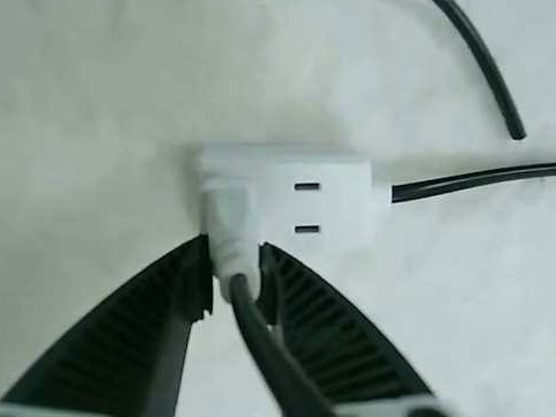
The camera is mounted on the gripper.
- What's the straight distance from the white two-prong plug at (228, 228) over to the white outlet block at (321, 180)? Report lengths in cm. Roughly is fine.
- 3cm
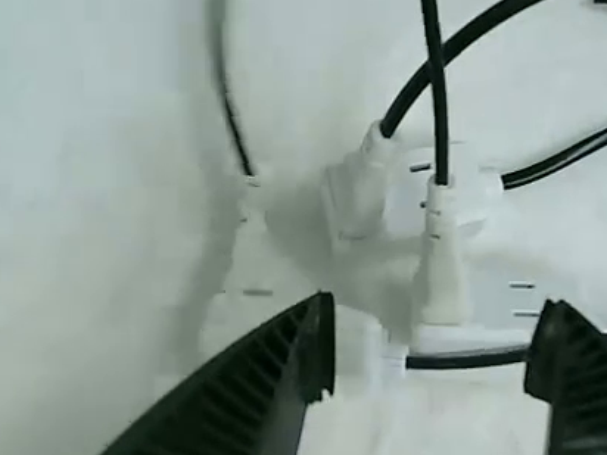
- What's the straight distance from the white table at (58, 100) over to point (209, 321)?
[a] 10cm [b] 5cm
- a
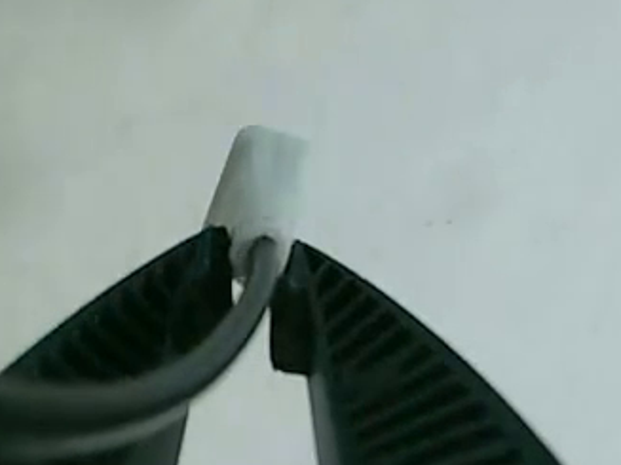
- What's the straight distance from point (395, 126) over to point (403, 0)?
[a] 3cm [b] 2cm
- a
